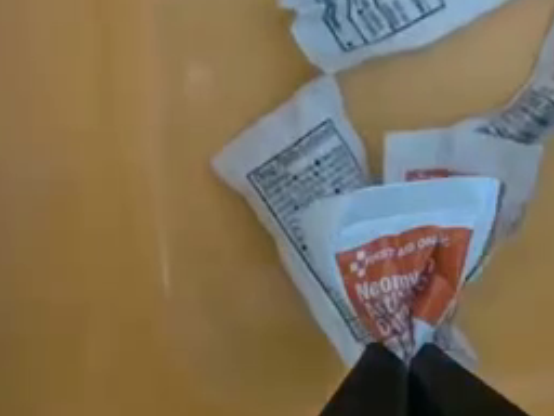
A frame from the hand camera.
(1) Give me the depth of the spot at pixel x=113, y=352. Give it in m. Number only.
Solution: 0.137
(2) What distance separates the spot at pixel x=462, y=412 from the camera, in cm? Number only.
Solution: 7.7
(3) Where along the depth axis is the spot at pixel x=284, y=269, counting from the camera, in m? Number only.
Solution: 0.156
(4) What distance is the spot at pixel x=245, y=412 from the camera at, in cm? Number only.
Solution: 16.2
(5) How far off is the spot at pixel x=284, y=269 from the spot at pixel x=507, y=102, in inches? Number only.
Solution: 2.4
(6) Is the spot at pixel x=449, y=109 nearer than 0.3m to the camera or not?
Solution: Yep.
